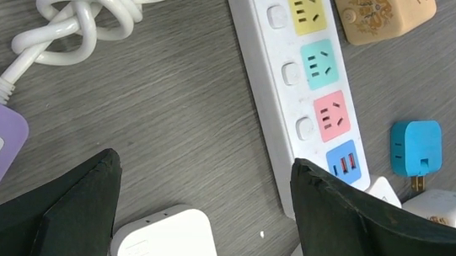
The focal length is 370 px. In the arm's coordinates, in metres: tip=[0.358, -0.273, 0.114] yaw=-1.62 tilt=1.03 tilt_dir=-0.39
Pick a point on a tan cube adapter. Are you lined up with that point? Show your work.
Tan cube adapter: at (384, 0)
Where the gripper would land if lowered straight down: (130, 155)
Gap right in the image ≈ 0.189 m
Gap up in the image ≈ 0.122 m
Image right, in the arm's axes = (cos(yaw), sin(yaw)) = (cos(-1.62), sin(-1.62)) = (-0.049, -0.999)
Image up, in the arm's axes = (-sin(yaw), cos(yaw)) = (0.999, -0.049)
Move = gap right × image right + gap up × image up = 0.189 × (-0.049, -0.999) + 0.122 × (0.999, -0.049) = (0.113, -0.195) m
Target = tip + move = (0.358, -0.273) + (0.113, -0.195) = (0.471, -0.468) m
Distance to move = √(0.113² + (-0.195)²) = 0.225 m
Lined up (within 0.02 m)? 0.225 ≥ 0.02, so no
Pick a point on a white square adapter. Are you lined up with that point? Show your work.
White square adapter: at (163, 253)
Where the gripper would land if lowered straight down: (130, 155)
Gap right in the image ≈ 0.018 m
Gap up in the image ≈ -0.061 m
Image right, in the arm's axes = (cos(yaw), sin(yaw)) = (cos(-1.62), sin(-1.62)) = (-0.049, -0.999)
Image up, in the arm's axes = (-sin(yaw), cos(yaw)) = (0.999, -0.049)
Move = gap right × image right + gap up × image up = 0.018 × (-0.049, -0.999) + (-0.061) × (0.999, -0.049) = (-0.062, -0.015) m
Target = tip + move = (0.358, -0.273) + (-0.062, -0.015) = (0.296, -0.288) m
Distance to move = √((-0.062)² + (-0.015)²) = 0.064 m
Lined up (within 0.02 m)? 0.064 ≥ 0.02, so no
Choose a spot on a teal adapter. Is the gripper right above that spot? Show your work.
Teal adapter: at (416, 156)
Where the gripper would land if lowered straight down: (130, 155)
Gap right in the image ≈ 0.289 m
Gap up in the image ≈ -0.005 m
Image right, in the arm's axes = (cos(yaw), sin(yaw)) = (cos(-1.62), sin(-1.62)) = (-0.049, -0.999)
Image up, in the arm's axes = (-sin(yaw), cos(yaw)) = (0.999, -0.049)
Move = gap right × image right + gap up × image up = 0.289 × (-0.049, -0.999) + (-0.005) × (0.999, -0.049) = (-0.019, -0.288) m
Target = tip + move = (0.358, -0.273) + (-0.019, -0.288) = (0.339, -0.561) m
Distance to move = √((-0.019)² + (-0.288)²) = 0.289 m
Lined up (within 0.02 m)? 0.289 ≥ 0.02, so no
